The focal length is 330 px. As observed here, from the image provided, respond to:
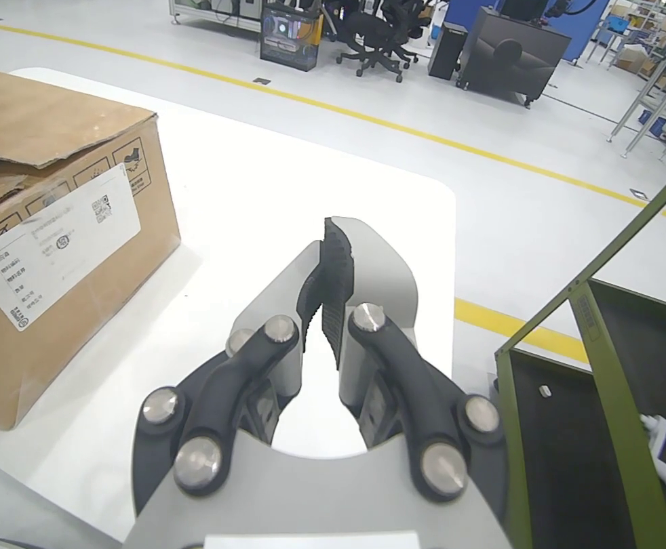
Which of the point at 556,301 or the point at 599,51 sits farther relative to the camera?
the point at 599,51

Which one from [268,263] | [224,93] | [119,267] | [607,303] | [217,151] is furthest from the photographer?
[224,93]

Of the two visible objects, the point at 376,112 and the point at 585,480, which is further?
the point at 376,112

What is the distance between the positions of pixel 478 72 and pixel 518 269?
251.7 centimetres

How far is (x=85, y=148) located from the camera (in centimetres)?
23.1

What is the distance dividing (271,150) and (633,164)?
3645mm

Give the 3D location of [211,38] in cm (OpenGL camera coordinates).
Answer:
(-118.1, 223.6, -283.3)

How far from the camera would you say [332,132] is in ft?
6.737

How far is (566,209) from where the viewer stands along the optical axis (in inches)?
79.59

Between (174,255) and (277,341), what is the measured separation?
13.76 inches

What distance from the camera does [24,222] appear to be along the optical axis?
0.657 feet

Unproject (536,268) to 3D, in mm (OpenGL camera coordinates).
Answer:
(1006, 25, -1610)

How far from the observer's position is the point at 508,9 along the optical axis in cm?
281.6

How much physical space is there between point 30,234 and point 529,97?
4013 millimetres

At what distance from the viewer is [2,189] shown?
18.8 cm

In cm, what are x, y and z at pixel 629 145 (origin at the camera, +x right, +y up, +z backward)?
(272.9, 116.9, -277.6)

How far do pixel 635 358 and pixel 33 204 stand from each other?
38.66 inches

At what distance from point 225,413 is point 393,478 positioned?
36mm

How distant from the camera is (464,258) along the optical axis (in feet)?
5.077

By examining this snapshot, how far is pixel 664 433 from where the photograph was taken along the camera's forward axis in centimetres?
53.8

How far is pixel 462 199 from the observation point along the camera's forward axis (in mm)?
1855

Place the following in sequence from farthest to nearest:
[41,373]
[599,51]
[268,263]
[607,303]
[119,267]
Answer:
[599,51]
[607,303]
[268,263]
[119,267]
[41,373]
